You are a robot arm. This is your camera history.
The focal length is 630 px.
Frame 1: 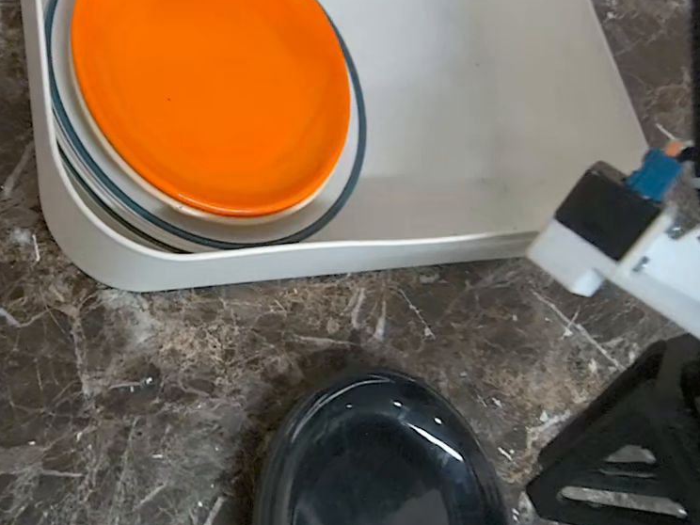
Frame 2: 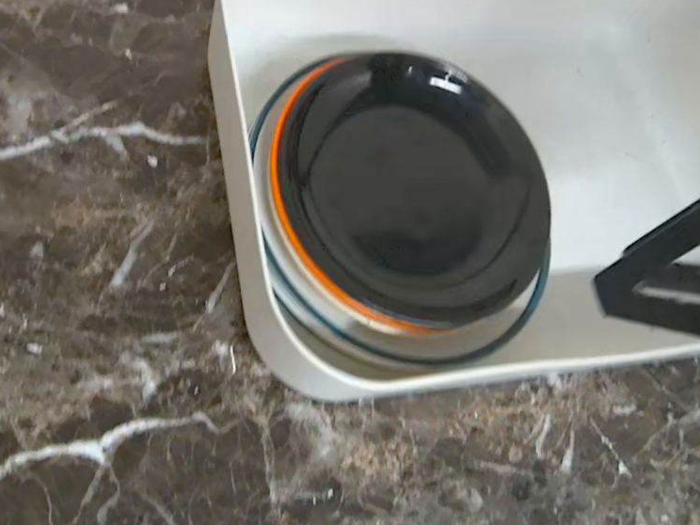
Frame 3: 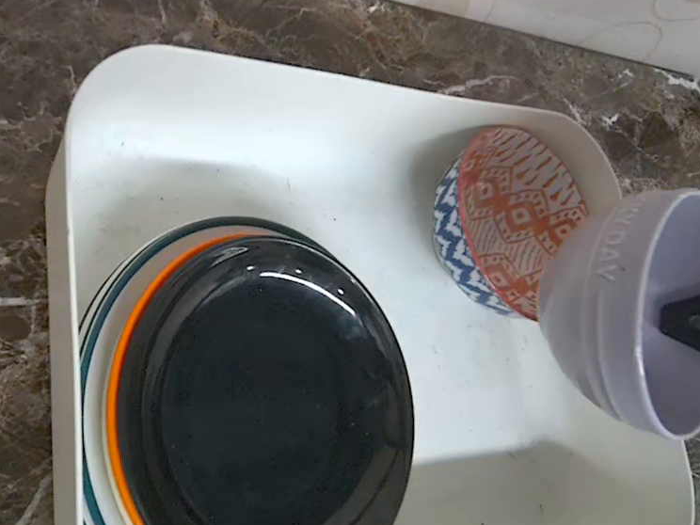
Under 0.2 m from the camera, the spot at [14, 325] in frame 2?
nope

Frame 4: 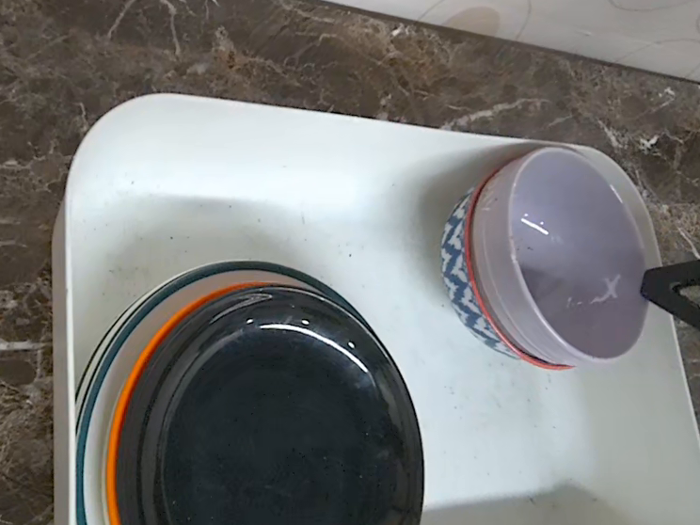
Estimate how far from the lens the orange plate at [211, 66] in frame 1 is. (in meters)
0.307 m

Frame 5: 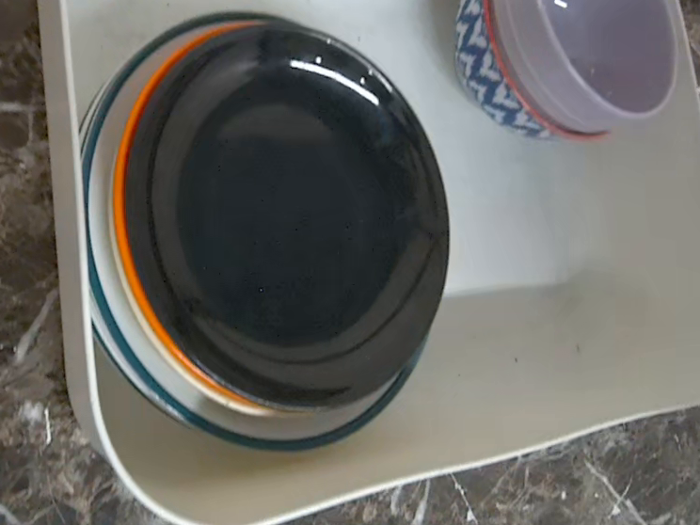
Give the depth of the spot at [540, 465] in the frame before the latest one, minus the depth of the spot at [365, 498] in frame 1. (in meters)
0.110 m

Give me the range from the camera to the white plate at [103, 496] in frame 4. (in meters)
0.244 m

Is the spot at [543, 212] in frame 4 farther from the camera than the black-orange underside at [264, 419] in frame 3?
yep

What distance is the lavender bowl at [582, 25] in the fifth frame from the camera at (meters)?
0.400 m

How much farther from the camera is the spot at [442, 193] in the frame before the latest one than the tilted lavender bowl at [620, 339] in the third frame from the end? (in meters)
0.093 m

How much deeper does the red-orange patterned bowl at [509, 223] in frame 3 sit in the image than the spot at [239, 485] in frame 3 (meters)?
0.136 m

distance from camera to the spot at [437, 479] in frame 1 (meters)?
0.368 m

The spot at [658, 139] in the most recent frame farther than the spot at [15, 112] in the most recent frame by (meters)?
0.174 m

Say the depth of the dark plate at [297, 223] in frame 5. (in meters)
0.272 m

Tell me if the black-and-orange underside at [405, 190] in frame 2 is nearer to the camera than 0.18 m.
nope

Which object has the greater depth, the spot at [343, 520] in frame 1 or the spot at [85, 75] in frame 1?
the spot at [343, 520] in frame 1

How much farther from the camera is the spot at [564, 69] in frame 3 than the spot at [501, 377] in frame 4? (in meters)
0.157 m

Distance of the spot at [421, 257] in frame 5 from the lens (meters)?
0.294 m

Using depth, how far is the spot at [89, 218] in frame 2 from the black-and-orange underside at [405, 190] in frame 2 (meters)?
0.175 m

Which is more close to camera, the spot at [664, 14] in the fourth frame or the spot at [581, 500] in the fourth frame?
the spot at [581, 500] in the fourth frame

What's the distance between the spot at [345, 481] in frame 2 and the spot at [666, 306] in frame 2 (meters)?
0.169 m

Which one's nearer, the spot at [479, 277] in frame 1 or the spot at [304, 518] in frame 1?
the spot at [304, 518] in frame 1

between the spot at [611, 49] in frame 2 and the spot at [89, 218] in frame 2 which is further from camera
the spot at [611, 49] in frame 2

